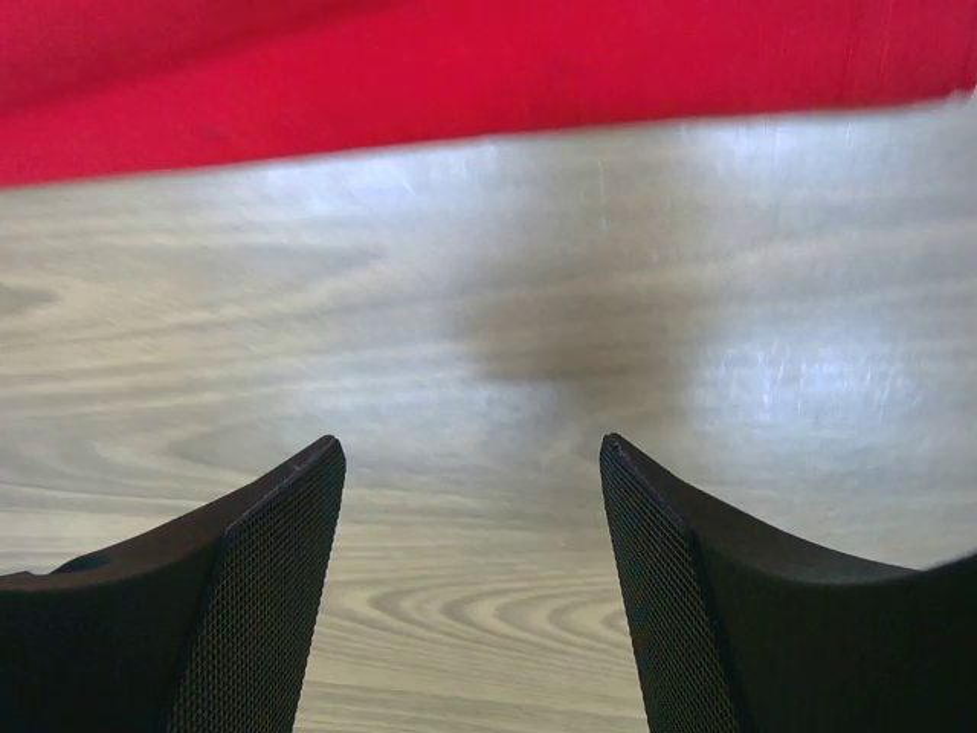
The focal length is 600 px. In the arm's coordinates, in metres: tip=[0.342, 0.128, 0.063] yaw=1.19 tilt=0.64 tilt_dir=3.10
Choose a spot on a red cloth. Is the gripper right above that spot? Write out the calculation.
Red cloth: pixel (371, 72)
Spot straight below the gripper: (510, 388)
Error right in the picture: about -0.041 m
Error up in the picture: about 0.096 m
Picture right, in the arm's axes = (cos(yaw), sin(yaw)) = (cos(1.19), sin(1.19)) = (0.372, 0.928)
Picture up, in the arm's axes = (-sin(yaw), cos(yaw)) = (-0.928, 0.372)
Move = error right * picture right + error up * picture up = -0.041 * (0.372, 0.928) + 0.096 * (-0.928, 0.372) = (-0.104, -0.002) m
Target = tip + move = (0.342, 0.128) + (-0.104, -0.002) = (0.238, 0.126) m
Distance to move = sqrt((-0.104)^2 + (-0.002)^2) = 0.104 m
Lined up (within 0.02 m)? 0.104 >= 0.02, so no
